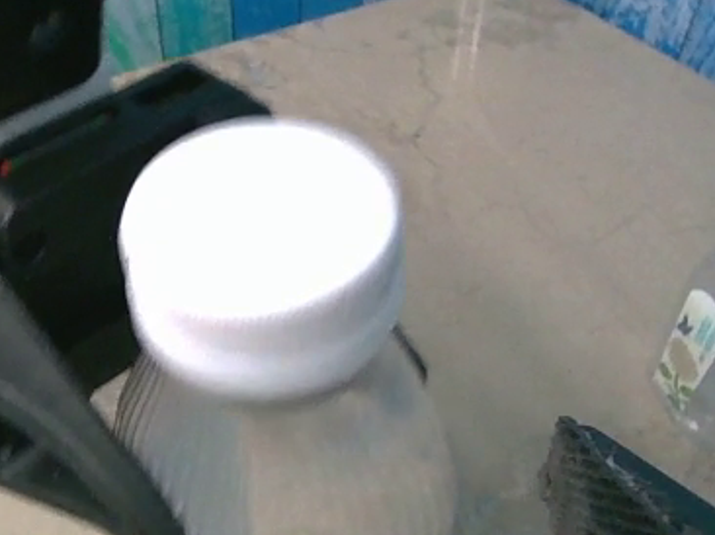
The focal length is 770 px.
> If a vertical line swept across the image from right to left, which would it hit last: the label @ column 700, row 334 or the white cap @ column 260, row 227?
the white cap
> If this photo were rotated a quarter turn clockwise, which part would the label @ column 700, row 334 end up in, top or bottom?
bottom
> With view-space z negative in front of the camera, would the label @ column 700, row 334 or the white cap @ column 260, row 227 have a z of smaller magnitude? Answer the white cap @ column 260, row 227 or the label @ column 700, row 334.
the white cap
